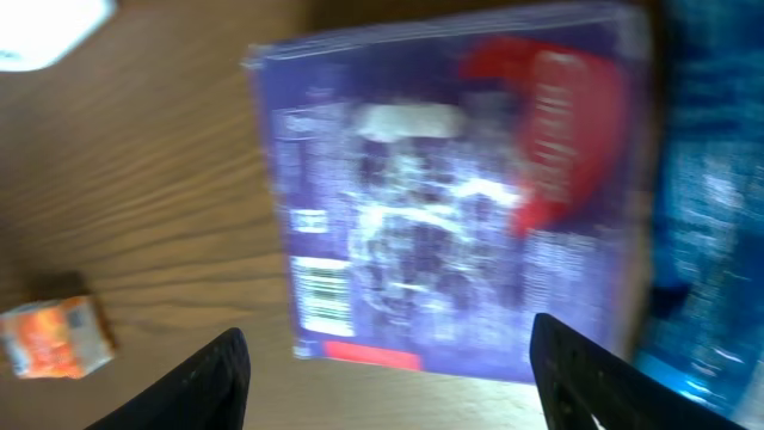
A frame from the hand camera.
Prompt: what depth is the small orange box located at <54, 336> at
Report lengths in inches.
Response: 10.3

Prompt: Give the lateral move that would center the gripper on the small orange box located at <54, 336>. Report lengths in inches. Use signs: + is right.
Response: -8.8

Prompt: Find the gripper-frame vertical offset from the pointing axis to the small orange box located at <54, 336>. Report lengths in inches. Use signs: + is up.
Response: -4.5

